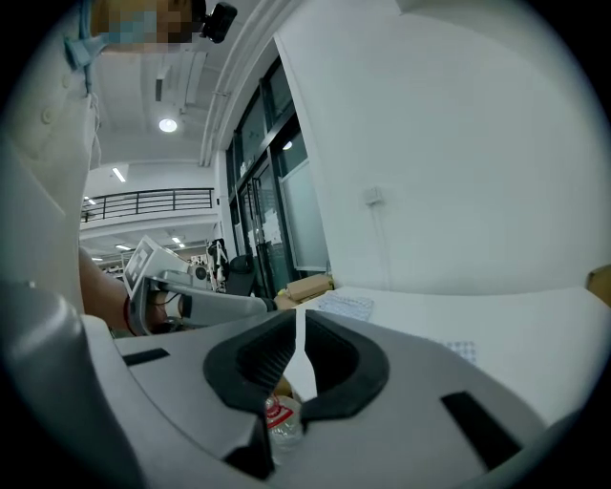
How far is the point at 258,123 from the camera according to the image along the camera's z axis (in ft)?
7.755

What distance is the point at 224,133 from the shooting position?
323.0cm

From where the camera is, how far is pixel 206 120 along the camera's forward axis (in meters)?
2.785

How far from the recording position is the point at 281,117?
5.146 feet

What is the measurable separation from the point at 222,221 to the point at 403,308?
14.341 feet

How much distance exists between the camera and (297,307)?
709 mm

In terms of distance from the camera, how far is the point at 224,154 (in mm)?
3944

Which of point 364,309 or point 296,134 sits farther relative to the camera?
point 296,134

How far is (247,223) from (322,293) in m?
2.734

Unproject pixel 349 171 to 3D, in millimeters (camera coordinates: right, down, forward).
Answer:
(279, -411, 792)

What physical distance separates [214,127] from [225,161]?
1.119m

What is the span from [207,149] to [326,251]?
505.6cm

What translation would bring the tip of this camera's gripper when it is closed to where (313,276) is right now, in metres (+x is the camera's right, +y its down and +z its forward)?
(0.085, 0.217, 0.947)

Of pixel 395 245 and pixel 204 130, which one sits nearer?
pixel 395 245

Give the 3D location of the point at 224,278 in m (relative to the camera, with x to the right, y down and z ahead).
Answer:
(-2.060, 1.006, 3.466)

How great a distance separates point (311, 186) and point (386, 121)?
40.27 inches

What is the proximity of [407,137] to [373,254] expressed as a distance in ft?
2.077

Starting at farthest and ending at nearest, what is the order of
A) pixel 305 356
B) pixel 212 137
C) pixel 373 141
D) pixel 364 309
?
1. pixel 212 137
2. pixel 373 141
3. pixel 364 309
4. pixel 305 356

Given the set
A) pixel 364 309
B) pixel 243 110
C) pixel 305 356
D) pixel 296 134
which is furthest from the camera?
pixel 243 110

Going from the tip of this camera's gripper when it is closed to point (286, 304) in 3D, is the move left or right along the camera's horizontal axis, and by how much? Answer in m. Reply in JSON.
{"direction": "left", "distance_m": 0.102}

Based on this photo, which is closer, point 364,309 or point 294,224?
point 364,309

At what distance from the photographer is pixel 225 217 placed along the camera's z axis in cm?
386.1

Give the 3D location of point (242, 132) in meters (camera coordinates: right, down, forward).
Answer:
(-1.555, -2.795, 3.065)

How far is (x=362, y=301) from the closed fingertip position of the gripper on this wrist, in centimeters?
63.1

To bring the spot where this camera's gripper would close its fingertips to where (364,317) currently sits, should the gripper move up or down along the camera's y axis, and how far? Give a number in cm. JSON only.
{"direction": "down", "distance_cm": 23.4}

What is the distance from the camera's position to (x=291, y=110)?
141.3cm

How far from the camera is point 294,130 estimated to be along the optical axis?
1.644 m
